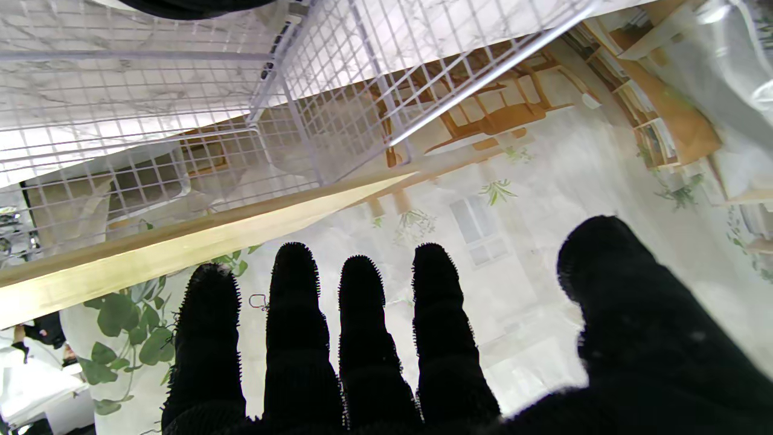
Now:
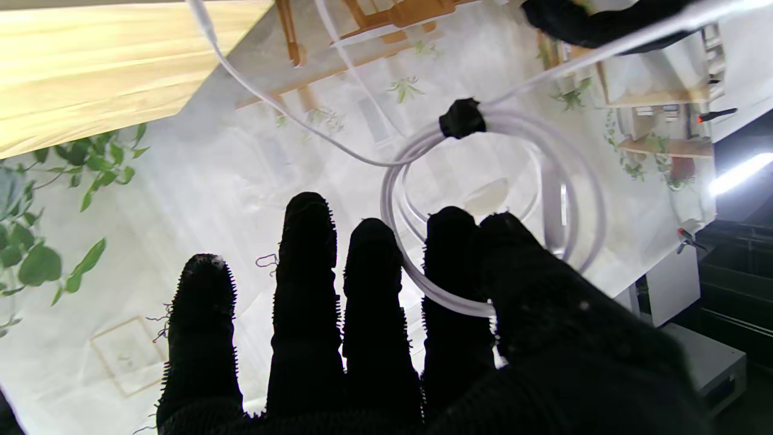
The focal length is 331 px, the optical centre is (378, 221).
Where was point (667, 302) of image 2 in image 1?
out of view
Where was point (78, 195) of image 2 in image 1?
hidden
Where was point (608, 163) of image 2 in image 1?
[737, 268]
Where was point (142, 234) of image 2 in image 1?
[245, 324]
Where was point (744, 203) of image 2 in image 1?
out of view
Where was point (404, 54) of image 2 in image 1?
[495, 159]
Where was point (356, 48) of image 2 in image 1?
[448, 156]
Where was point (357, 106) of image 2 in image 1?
[449, 208]
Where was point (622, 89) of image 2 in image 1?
[744, 184]
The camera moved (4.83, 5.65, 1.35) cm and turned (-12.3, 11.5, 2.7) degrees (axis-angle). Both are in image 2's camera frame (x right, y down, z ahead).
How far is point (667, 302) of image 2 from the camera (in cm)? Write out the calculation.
Same point in image 1: out of view, so can't triangulate
Depth ≈ 220.2 cm
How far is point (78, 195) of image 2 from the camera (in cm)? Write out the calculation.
Same point in image 1: hidden, so can't triangulate
Depth ≈ 56.3 cm
